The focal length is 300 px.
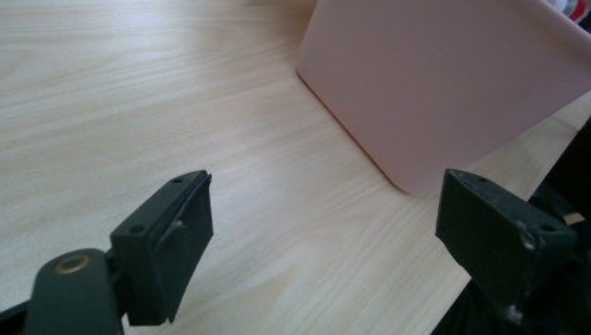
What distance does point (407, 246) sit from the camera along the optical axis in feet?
0.66

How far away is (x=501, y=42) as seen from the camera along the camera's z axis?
0.476 feet

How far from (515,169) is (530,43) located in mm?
189

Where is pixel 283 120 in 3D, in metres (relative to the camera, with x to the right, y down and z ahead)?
(-0.009, -0.034, 0.221)

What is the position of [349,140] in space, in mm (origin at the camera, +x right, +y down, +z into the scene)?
(41, -21, 234)

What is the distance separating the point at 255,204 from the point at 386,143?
4.04 inches

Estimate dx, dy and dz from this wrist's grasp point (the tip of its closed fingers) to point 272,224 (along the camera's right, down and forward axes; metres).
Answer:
(-0.023, 0.025, 0.063)

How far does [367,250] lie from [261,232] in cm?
6.8

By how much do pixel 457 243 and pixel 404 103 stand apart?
0.12m

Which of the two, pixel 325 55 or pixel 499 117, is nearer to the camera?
pixel 499 117

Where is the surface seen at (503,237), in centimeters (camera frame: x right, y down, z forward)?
(4.9, 1.6, 7.0)

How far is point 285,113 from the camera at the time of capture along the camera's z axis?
22.4 cm

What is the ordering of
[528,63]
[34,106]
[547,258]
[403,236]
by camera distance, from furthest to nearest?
[403,236], [34,106], [528,63], [547,258]

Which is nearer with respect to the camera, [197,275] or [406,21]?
[197,275]

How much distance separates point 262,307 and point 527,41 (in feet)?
0.59

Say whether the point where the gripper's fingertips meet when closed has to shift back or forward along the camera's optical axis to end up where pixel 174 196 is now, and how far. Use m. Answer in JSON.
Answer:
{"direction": "back", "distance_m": 0.032}

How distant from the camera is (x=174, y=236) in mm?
75

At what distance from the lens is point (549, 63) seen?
0.449ft

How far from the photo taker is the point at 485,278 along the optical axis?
0.252ft

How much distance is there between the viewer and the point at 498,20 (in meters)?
0.14

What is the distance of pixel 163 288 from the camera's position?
6.9cm

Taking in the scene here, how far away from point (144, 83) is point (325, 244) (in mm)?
154

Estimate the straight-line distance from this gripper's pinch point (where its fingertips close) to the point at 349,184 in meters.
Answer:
0.10

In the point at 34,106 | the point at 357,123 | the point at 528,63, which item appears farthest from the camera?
the point at 357,123

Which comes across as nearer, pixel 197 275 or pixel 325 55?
pixel 197 275

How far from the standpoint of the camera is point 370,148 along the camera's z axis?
0.740 feet

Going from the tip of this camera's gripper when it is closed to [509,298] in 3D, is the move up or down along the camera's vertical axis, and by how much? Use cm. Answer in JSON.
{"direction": "down", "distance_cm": 2.2}
